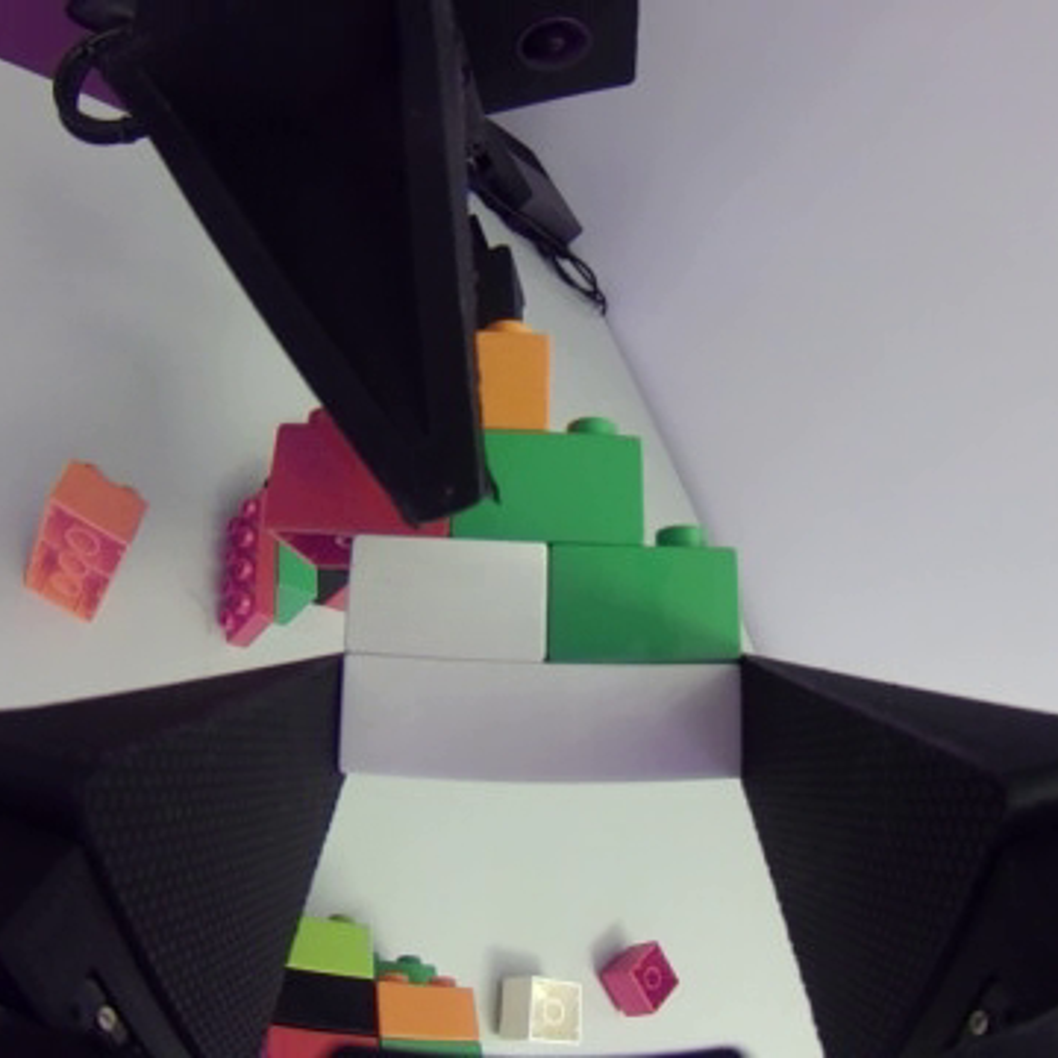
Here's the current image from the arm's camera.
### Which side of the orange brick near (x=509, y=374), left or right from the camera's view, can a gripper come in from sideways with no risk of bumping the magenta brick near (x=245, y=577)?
right

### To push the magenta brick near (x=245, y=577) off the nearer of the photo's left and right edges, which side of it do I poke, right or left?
right

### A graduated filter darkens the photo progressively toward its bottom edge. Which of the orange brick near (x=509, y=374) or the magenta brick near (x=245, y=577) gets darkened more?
the magenta brick

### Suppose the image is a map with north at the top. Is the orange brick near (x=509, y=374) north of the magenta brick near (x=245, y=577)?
yes

